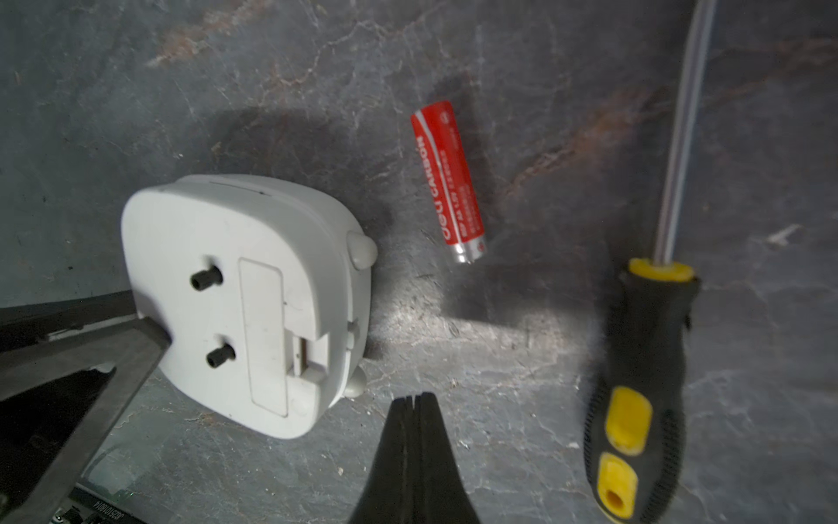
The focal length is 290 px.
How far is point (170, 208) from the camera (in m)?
0.101
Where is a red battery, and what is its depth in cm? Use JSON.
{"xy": [434, 126], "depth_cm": 8.8}
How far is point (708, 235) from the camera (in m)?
0.086
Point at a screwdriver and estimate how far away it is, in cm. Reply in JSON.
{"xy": [635, 408], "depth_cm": 8.7}
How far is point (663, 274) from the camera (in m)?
0.081
